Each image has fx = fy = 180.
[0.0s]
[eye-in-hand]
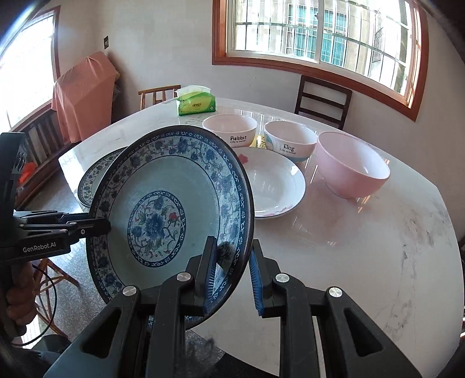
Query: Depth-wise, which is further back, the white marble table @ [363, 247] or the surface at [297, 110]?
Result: surface at [297, 110]
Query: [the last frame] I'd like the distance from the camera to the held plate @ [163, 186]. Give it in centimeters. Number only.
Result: 16.4
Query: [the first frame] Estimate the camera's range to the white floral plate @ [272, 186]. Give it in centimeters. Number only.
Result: 30.3
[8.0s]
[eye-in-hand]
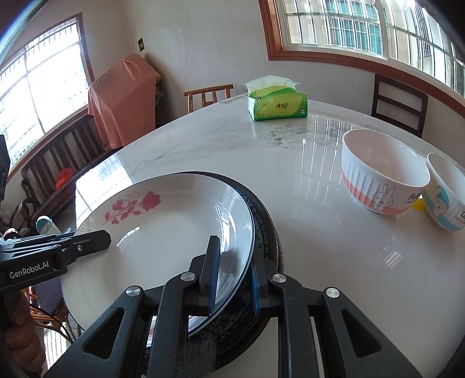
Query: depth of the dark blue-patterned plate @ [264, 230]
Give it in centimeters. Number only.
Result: 12.9
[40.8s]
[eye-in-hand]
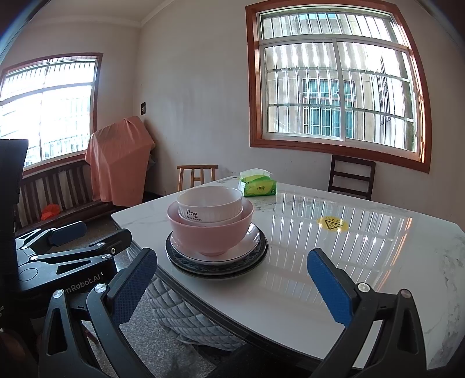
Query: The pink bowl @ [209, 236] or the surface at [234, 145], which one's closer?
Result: pink bowl @ [209, 236]
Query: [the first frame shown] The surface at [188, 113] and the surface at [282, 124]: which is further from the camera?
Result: surface at [188, 113]
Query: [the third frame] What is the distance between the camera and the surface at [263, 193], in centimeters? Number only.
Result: 67.8
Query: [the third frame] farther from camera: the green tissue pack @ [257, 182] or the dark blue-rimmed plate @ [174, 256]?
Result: green tissue pack
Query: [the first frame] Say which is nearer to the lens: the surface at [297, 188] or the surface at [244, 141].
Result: surface at [297, 188]
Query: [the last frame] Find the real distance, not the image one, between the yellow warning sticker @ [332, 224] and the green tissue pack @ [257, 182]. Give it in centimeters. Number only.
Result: 32.4
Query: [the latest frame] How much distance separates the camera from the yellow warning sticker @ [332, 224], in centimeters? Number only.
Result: 44.3
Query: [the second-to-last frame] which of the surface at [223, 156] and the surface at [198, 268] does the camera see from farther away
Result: surface at [223, 156]
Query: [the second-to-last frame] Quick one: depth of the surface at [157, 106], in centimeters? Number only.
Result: 217.0
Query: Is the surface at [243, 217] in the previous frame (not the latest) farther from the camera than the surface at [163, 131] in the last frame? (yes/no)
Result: No
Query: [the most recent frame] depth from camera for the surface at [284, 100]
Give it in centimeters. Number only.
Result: 139.7
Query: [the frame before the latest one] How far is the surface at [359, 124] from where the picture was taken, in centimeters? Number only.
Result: 33.1
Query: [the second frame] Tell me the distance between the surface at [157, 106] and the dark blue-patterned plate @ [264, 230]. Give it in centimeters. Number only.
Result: 267.1
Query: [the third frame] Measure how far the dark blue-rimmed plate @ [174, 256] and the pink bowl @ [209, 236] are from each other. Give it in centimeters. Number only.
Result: 9.5
